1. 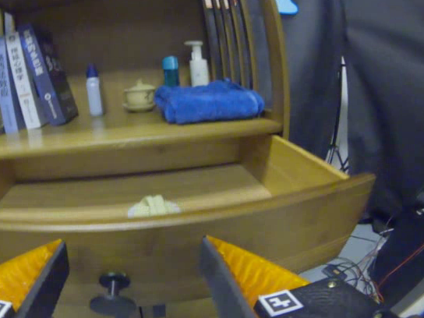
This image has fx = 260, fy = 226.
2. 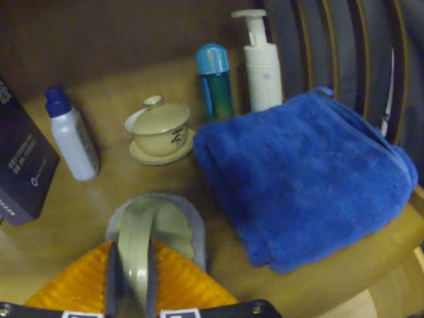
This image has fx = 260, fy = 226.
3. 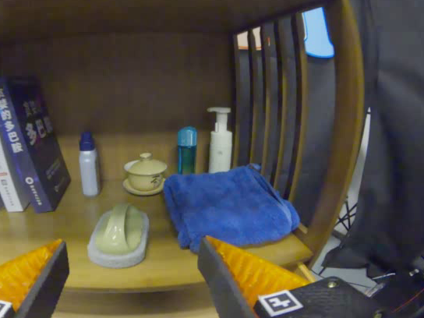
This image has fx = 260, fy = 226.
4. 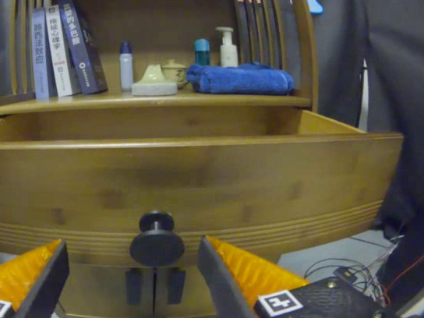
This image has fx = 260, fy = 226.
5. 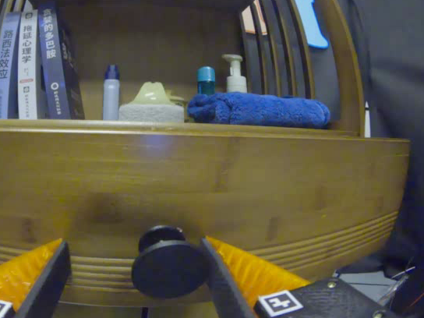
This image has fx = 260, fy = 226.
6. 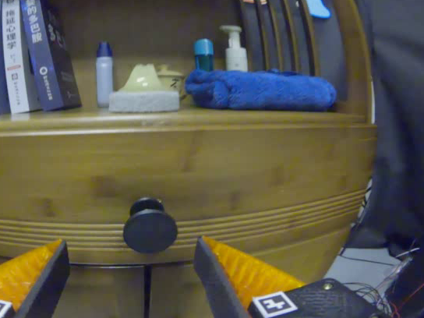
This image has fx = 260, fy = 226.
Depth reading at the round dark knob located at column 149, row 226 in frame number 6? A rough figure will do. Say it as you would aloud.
Sixteen centimetres
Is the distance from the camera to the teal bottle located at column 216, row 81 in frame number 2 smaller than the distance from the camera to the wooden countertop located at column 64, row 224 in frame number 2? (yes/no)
No
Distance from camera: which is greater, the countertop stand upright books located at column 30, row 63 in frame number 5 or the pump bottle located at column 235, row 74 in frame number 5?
The pump bottle
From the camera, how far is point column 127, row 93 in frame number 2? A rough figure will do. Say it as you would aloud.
Thirty-three centimetres
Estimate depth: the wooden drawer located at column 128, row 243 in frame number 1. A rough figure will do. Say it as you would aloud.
Sixteen centimetres
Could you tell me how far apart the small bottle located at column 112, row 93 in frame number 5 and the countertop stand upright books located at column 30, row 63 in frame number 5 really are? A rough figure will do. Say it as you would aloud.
Sixteen centimetres
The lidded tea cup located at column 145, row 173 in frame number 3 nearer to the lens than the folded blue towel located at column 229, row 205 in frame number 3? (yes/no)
No
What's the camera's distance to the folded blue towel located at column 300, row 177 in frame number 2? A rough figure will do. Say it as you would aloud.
Eighteen centimetres
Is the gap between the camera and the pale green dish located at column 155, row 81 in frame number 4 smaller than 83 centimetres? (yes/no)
Yes
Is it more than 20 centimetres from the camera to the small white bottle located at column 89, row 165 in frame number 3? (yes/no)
Yes
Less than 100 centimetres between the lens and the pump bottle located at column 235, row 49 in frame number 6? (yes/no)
Yes
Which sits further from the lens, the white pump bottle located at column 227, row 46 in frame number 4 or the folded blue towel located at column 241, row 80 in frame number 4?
The white pump bottle
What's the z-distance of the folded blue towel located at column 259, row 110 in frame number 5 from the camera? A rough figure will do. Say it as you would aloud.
Thirty-one centimetres
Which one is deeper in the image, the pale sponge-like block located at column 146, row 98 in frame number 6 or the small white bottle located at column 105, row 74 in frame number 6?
The small white bottle
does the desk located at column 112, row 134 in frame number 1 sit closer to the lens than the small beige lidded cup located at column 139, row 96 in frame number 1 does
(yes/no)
Yes
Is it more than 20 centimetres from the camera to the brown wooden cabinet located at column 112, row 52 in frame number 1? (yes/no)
Yes
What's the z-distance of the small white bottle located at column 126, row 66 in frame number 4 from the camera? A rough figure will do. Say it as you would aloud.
Fifty-four centimetres
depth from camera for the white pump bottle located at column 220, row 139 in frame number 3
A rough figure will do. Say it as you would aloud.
Forty-nine centimetres
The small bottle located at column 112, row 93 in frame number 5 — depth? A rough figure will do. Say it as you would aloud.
Forty-three centimetres
